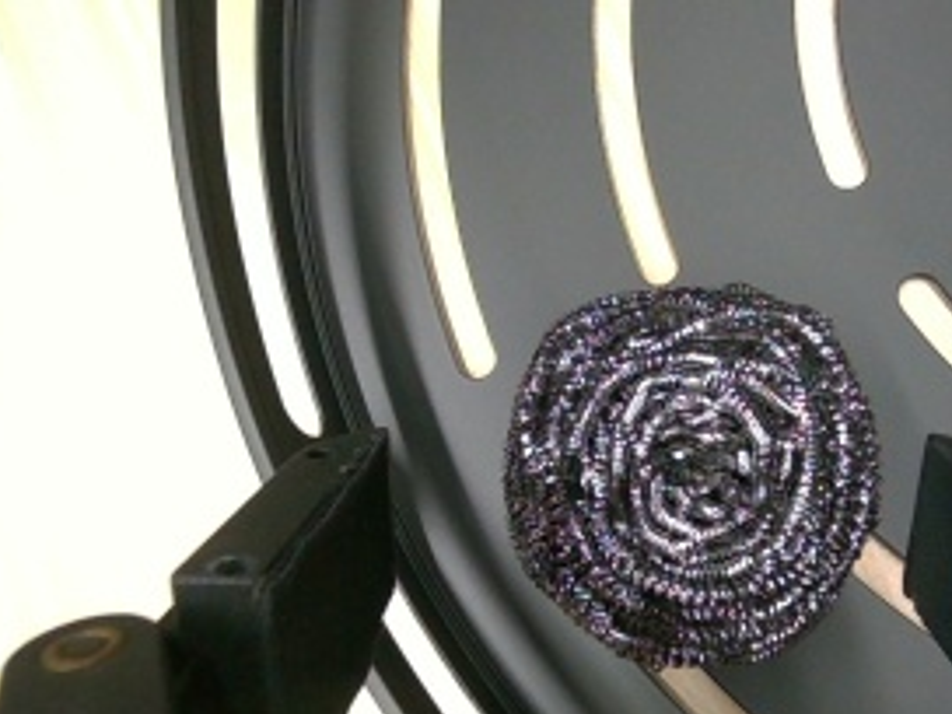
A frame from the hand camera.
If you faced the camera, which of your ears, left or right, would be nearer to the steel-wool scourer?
left
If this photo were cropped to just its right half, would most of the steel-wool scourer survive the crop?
yes
